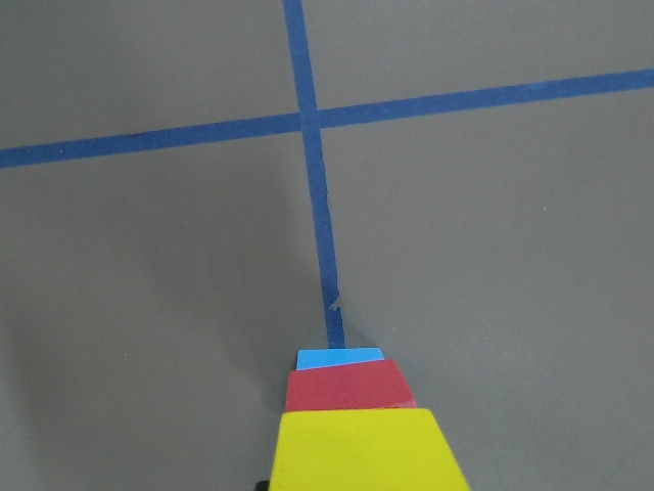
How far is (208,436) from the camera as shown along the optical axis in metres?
0.281

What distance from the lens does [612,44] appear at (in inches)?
10.12

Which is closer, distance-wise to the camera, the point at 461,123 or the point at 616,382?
the point at 461,123

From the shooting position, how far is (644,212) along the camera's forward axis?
0.269 meters

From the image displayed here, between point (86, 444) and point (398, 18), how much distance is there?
300mm

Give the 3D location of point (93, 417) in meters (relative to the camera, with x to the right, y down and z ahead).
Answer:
(-0.137, 0.100, 0.277)

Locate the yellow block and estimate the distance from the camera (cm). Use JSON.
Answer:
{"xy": [361, 450], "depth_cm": 13.9}

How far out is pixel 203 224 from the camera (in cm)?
26.4

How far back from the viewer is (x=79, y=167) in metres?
0.259

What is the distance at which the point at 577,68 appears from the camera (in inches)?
10.17

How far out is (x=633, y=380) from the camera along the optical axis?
0.282 metres

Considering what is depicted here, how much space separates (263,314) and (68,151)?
0.454 ft

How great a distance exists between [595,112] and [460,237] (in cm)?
10.1

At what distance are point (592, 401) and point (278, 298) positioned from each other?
19.7 cm

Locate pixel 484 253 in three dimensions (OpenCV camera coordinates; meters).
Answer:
(0.090, 0.003, 0.270)

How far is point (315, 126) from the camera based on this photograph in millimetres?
259

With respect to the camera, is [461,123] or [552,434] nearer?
[461,123]
